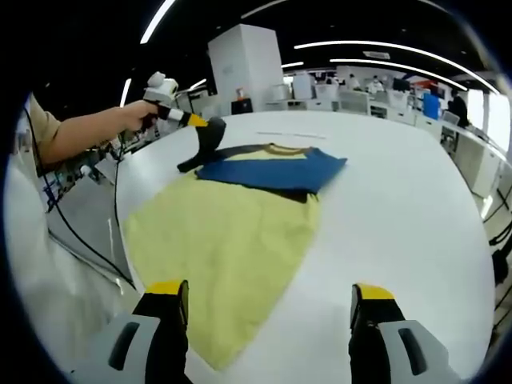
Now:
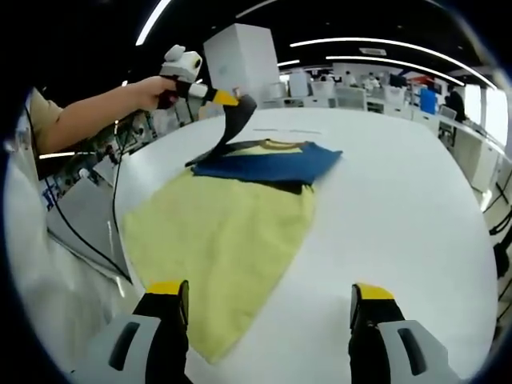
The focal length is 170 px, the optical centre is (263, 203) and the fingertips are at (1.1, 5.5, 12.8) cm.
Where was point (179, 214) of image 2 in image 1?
[182, 218]
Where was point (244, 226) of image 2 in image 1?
[248, 233]
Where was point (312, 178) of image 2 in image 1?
[317, 186]
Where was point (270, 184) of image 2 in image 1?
[274, 191]
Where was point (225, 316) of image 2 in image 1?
[231, 324]
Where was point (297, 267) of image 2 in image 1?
[302, 276]
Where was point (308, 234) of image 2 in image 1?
[313, 243]
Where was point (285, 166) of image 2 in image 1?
[289, 172]
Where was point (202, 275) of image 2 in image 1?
[207, 282]
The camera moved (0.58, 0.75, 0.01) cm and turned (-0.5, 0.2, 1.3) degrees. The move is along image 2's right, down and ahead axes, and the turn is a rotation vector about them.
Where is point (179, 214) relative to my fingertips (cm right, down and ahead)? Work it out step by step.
Match in image 1: (182, 218)
Lens distortion: small
Corrected for the turn = (182, 218) rotated by (0.5, -0.2, -1.3) degrees = (182, 218)
Disparity in y = 218 - 214 = 4 px, too small to triangulate
Estimated depth: about 25.1 cm
Right of the camera: about -13.6 cm
Down from the camera: about 1.7 cm
From the fingertips = (right, down, depth) - fingertips = (-13.6, 1.7, 25.1) - (1.1, 5.5, 12.8) = (-14.7, -3.8, 12.3) cm
Between the fingers? no
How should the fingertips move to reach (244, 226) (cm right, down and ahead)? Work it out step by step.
Match in image 1: (248, 233)
Lens distortion: small
Corrected for the turn = (248, 233) rotated by (0.5, -0.2, -1.3) degrees = (248, 232)
Disparity in y = 232 - 226 = 6 px, too small to triangulate
Estimated depth: about 19.9 cm
Right of the camera = (x - centre x) * depth / focal length = (244 - 263) * 19.9 / 170 = -2.2 cm
Down from the camera = (y - centre y) * depth / focal length = (226 - 203) * 19.9 / 170 = 2.7 cm
From the fingertips = (right, down, depth) - fingertips = (-2.2, 2.7, 19.9) - (1.1, 5.5, 12.8) = (-3.3, -2.8, 7.1) cm
Between the fingers? no
